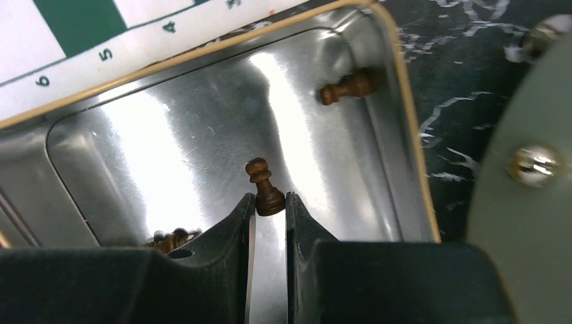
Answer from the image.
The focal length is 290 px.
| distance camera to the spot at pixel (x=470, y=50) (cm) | 18.2 |
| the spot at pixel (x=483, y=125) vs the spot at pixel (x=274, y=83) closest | spot at pixel (x=274, y=83) |
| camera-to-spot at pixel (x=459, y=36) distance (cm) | 17.9 |
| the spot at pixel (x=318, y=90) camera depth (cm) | 17.2 |
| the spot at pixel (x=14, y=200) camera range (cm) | 16.8 |
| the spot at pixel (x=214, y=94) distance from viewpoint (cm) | 16.5 |
